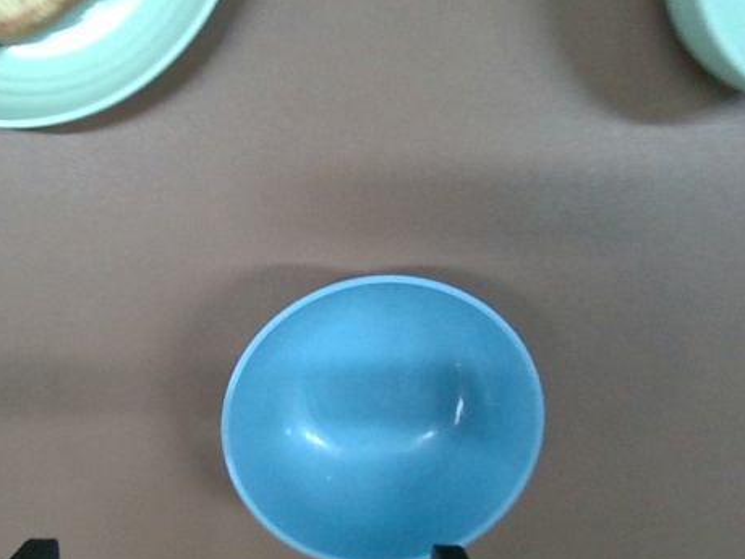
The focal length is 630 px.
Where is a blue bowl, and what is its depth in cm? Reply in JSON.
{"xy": [383, 407], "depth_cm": 32.0}
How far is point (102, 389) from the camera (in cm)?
32.0
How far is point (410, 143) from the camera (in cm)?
28.7
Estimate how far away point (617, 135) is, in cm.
28.6
